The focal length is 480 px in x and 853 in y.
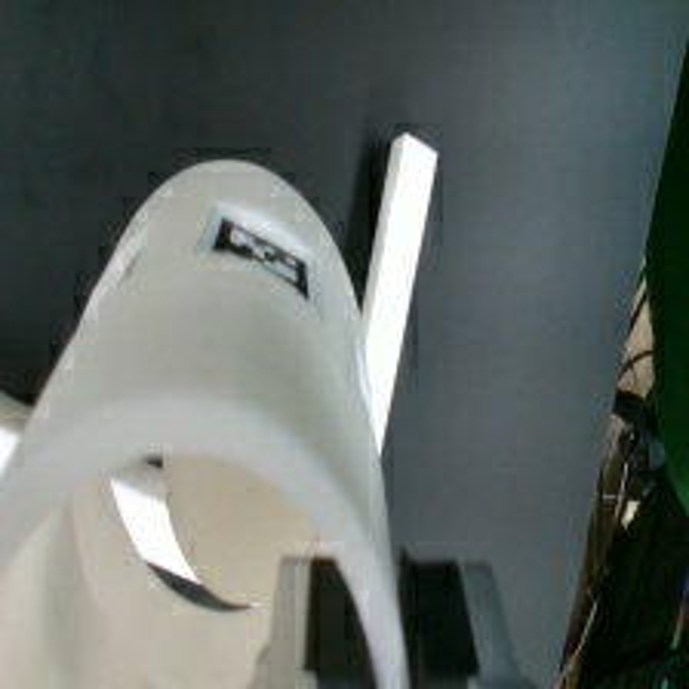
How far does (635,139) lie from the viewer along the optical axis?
12.83 inches

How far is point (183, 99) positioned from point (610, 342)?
29.1cm

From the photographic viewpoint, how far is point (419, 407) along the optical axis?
1.035 feet

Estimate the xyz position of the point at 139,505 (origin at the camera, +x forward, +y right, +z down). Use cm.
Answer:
(26.4, -11.3, 5.1)

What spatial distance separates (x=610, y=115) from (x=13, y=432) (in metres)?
0.37

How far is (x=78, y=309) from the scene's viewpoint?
0.28 metres

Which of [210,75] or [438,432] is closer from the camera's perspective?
[210,75]

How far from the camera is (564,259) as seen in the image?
1.062ft

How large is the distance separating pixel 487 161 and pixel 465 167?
15 mm

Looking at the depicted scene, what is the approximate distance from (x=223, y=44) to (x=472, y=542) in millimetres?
238

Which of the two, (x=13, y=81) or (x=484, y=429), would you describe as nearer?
(x=13, y=81)

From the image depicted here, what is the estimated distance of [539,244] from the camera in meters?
0.32

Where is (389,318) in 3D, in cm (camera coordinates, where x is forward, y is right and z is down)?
(27.6, 2.3, -0.7)

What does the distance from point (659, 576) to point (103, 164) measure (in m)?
1.38

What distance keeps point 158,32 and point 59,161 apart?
68 millimetres

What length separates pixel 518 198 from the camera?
0.32 meters

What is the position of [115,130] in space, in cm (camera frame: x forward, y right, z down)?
(27.7, -13.3, -6.6)

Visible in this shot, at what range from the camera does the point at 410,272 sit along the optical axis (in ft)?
0.91

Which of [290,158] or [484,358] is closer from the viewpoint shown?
[290,158]

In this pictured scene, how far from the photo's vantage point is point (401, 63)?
0.979 feet

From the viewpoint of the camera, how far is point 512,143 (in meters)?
0.31
